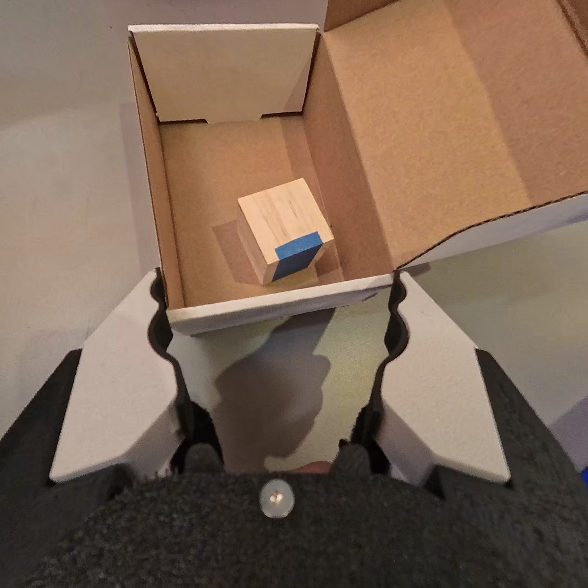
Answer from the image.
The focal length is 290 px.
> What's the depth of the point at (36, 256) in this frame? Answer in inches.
6.4 in
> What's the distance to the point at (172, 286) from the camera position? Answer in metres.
0.142 m
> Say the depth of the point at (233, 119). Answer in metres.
0.204 m
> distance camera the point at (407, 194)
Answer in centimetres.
14.4 cm
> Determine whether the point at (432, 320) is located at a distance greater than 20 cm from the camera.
no
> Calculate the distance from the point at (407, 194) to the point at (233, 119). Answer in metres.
0.136 m
